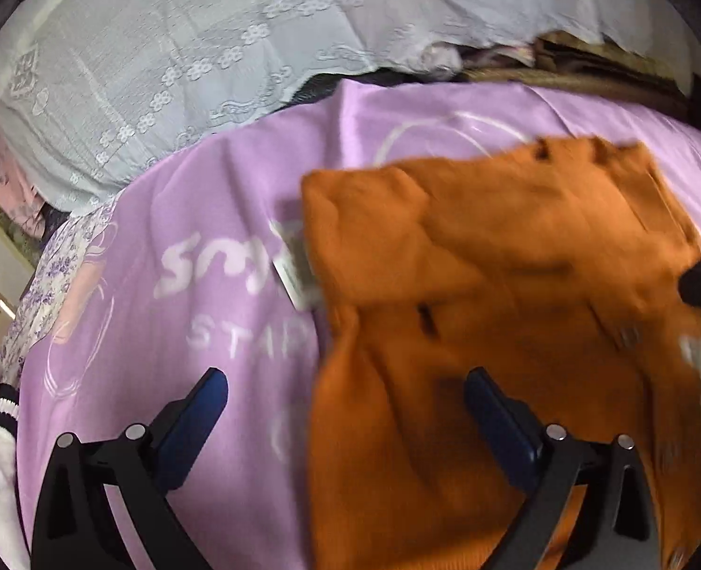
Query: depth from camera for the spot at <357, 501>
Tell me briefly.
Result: About 8.5 cm from the camera.
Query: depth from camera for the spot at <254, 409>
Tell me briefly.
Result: About 12.9 cm from the camera.
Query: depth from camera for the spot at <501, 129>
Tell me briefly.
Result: About 21.7 cm from the camera.
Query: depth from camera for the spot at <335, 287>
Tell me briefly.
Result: About 14.3 cm from the camera.
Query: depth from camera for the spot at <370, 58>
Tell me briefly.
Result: About 37.9 cm from the camera.
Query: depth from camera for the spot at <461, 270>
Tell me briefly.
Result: About 13.6 cm from the camera.
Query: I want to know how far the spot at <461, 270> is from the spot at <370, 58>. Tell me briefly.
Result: About 44.7 cm.
